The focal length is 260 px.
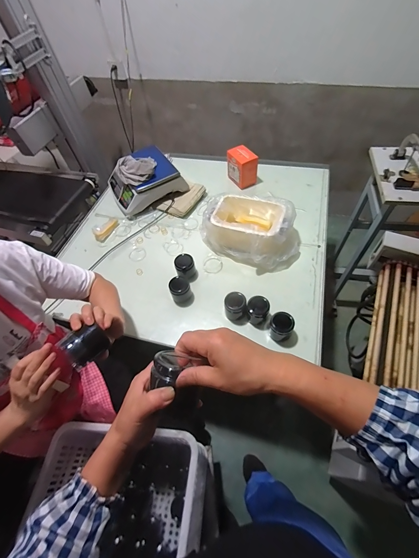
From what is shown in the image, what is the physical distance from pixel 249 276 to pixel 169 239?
0.354 meters

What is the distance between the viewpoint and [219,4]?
1244 millimetres

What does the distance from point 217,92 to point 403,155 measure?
3.510 ft

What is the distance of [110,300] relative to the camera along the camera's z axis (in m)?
0.733

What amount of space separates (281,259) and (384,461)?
690 mm

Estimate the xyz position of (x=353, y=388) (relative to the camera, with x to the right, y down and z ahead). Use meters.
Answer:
(0.140, 0.107, 0.256)

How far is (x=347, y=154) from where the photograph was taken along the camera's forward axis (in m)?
1.521

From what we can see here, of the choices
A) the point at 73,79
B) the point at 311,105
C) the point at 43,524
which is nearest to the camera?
the point at 43,524

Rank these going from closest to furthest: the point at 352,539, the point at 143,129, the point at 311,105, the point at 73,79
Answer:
the point at 352,539 < the point at 73,79 < the point at 311,105 < the point at 143,129

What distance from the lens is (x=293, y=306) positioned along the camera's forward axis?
33.31 inches

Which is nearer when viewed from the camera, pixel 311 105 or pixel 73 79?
pixel 73 79

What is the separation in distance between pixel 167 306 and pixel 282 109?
4.435ft

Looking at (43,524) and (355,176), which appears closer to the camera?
(43,524)

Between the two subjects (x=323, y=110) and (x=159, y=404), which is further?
(x=323, y=110)

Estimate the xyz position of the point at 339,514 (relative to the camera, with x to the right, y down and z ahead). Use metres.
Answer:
(0.495, 0.898, 0.996)

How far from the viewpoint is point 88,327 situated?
49.0cm

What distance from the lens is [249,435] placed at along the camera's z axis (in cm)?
116.8

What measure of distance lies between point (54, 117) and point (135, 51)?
594mm

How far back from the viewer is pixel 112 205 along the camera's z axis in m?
1.229

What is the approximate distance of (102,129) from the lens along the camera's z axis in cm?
195.6

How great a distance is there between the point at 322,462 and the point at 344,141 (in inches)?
63.95

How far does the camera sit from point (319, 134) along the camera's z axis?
154.0cm

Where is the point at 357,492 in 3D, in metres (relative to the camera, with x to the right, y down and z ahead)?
(0.554, 0.801, 0.980)
